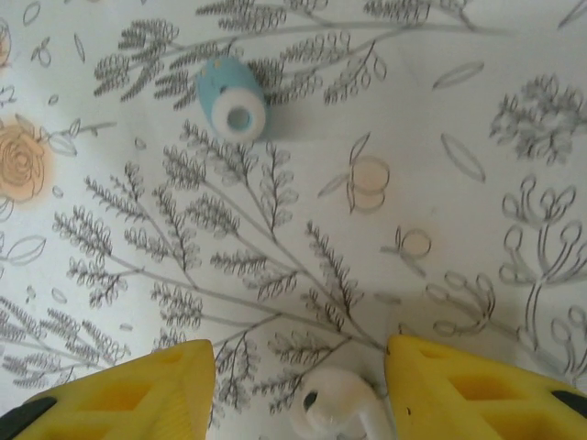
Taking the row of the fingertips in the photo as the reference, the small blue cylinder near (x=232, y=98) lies above it.
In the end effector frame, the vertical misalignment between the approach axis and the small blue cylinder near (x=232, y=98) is 2.5 inches up.
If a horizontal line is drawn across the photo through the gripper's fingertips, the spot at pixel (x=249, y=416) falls below it.
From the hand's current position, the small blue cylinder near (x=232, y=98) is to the left.
